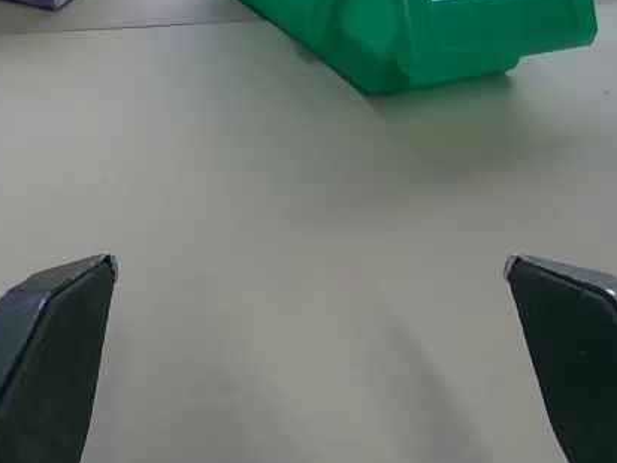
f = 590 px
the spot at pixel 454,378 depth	15 centimeters
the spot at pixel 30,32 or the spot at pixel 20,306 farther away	the spot at pixel 30,32
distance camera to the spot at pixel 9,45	23 centimeters
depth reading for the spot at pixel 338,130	23 centimeters
